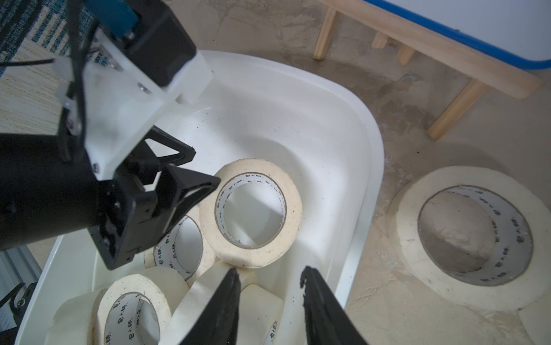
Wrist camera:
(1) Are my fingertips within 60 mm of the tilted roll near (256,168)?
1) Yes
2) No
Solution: 2
